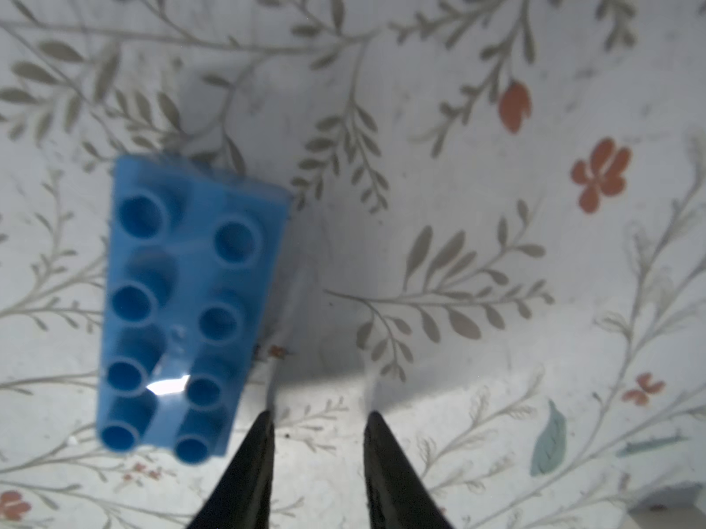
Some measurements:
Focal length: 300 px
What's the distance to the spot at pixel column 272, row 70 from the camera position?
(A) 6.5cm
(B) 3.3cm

A

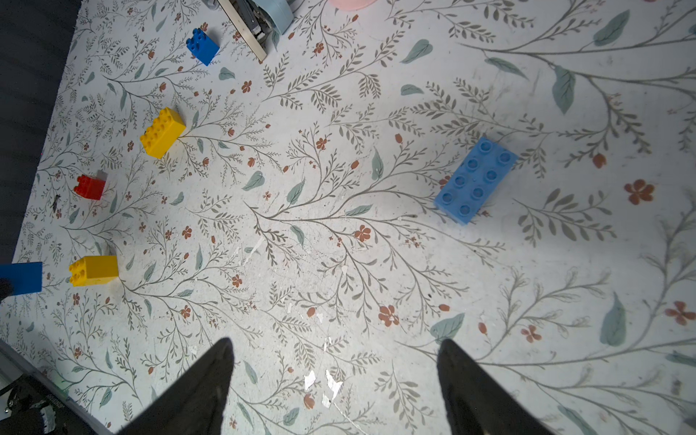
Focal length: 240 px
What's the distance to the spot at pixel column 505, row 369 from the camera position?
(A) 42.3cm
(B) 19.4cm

B

